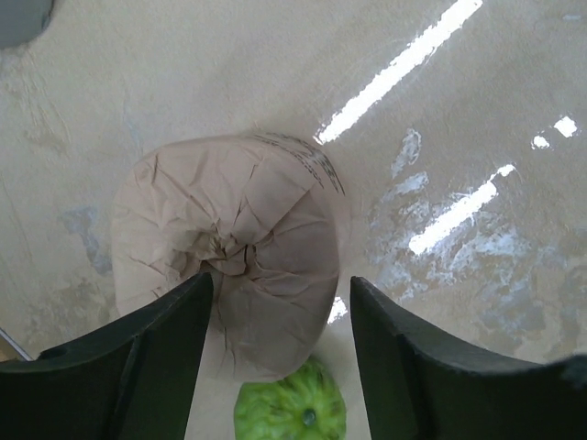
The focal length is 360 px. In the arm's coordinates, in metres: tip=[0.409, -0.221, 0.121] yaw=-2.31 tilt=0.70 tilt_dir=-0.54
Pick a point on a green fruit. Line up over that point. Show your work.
Green fruit: at (300, 407)
Going straight down, the gripper lands at: (279, 281)
Error right in the image ≈ 0.001 m
Error up in the image ≈ -0.096 m
Image right, in the arm's axes = (cos(yaw), sin(yaw)) = (cos(-2.31), sin(-2.31)) = (-0.674, -0.739)
Image up, in the arm's axes = (-sin(yaw), cos(yaw)) = (0.739, -0.674)
Move = error right · image right + error up · image up = 0.001 · (-0.674, -0.739) + (-0.096) · (0.739, -0.674) = (-0.072, 0.064) m
New position = tip + move = (0.409, -0.221) + (-0.072, 0.064) = (0.337, -0.157) m
Distance to move = √((-0.072)² + 0.064²) = 0.096 m
Already lined up (within 0.02 m)? 0.096 ≥ 0.02, so no
